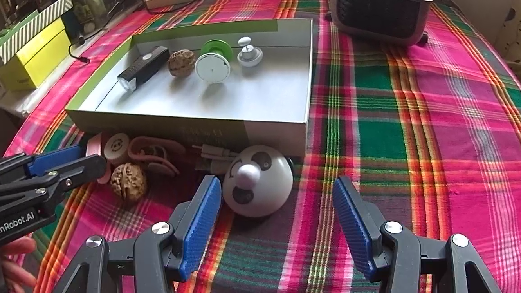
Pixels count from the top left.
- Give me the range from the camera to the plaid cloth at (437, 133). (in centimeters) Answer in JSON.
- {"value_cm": 16.2}
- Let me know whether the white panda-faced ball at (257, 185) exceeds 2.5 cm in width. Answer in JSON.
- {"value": true}
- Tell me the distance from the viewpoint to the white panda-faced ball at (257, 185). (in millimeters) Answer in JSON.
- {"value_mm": 132}
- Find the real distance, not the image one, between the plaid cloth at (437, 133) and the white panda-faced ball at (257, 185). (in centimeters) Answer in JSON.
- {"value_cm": 14.7}
